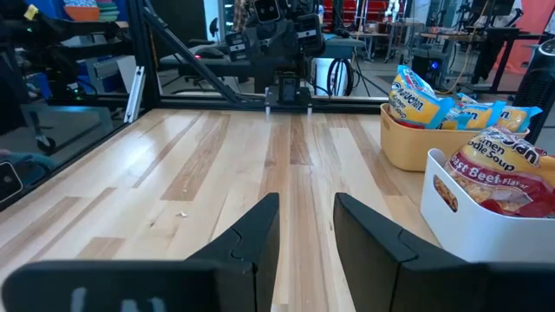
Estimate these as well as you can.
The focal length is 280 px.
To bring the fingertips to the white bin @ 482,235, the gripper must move 17.3 cm to the right, 10.0 cm down and 11.7 cm forward.
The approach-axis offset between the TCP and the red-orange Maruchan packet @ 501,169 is 15.7 cm.
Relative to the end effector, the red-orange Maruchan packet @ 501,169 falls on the right.
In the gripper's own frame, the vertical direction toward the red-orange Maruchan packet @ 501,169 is down.
